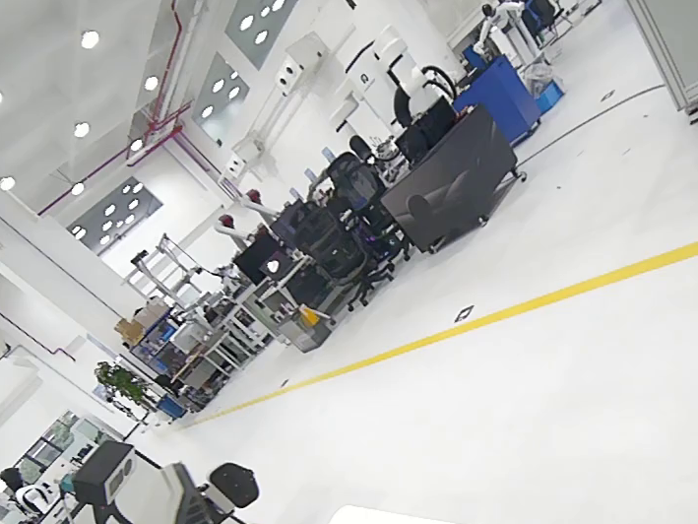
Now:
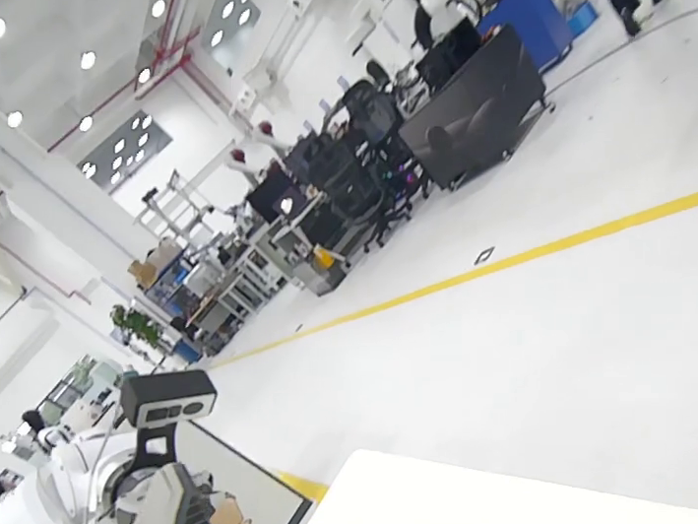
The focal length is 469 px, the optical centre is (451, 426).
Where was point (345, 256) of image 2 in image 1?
[329, 314]
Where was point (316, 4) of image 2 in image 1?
[302, 82]
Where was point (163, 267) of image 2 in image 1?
[150, 325]
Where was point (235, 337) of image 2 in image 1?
[220, 392]
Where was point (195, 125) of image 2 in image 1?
[185, 191]
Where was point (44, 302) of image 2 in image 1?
[28, 360]
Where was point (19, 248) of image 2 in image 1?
[5, 307]
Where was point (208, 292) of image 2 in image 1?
[194, 349]
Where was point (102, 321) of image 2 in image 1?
[86, 378]
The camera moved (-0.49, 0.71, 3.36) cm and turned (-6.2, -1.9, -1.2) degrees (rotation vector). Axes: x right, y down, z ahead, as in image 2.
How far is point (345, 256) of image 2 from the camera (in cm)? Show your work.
In image 1: (329, 314)
Lens distortion: small
With the camera's turn undone = (329, 314) rotated by (6.2, 1.9, 1.2) degrees = (345, 257)
Parallax in y = 257 - 256 = 1 px, too small to triangulate
Estimated depth ≈ 391.4 cm
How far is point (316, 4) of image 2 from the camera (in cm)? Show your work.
In image 1: (302, 82)
Lens distortion: too large to triangulate
Estimated depth ≈ 477.6 cm
